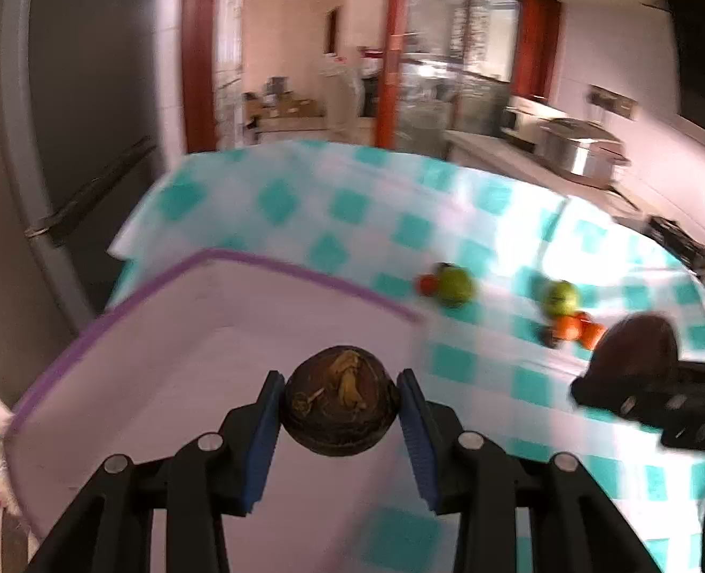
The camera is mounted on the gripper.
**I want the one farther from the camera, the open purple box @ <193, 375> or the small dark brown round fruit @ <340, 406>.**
the open purple box

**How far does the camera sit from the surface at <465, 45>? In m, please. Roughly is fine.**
1.27 m

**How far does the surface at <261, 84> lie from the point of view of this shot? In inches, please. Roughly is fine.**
166 in

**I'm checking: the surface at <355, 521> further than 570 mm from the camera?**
no

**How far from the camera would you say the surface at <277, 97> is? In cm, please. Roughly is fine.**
437 cm

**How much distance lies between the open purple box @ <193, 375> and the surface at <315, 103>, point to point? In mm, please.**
4925 mm

